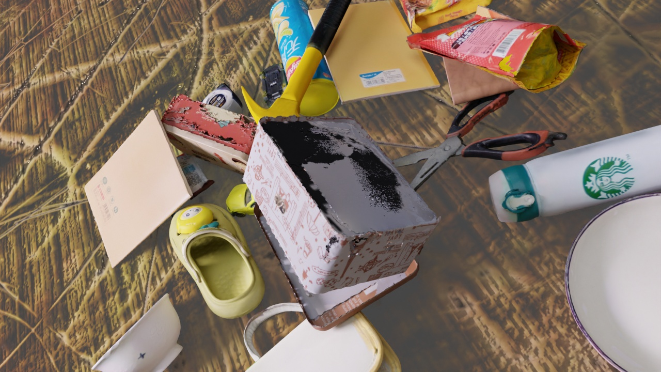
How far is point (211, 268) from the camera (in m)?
0.572
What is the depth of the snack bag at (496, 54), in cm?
60.1
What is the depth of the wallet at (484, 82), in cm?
62.9
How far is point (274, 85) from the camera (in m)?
0.735
